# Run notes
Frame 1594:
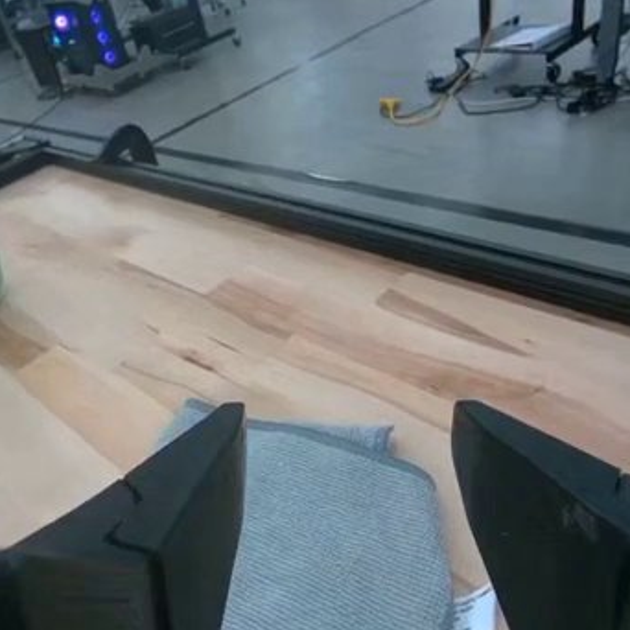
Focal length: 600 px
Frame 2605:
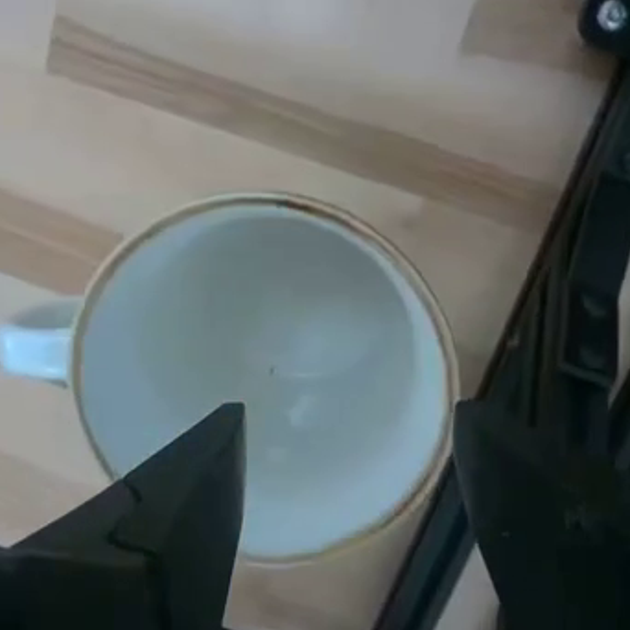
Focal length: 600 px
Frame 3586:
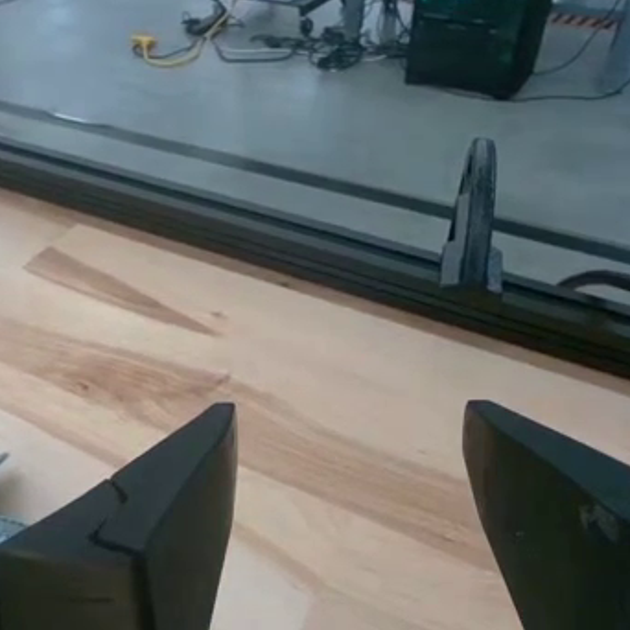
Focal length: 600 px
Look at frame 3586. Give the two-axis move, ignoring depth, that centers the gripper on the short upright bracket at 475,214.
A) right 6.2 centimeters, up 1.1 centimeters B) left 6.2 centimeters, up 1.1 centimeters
A)
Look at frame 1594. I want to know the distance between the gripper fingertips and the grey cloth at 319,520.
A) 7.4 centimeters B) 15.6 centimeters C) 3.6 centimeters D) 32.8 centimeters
B)
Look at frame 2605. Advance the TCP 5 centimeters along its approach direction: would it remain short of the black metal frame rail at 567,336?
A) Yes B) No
A)
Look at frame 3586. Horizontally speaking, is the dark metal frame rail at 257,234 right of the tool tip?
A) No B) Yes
A)
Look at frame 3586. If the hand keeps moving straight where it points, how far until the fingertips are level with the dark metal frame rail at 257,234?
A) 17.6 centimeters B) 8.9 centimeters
A)
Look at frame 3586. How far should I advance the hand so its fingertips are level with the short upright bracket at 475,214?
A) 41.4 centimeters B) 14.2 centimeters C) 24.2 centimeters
B)
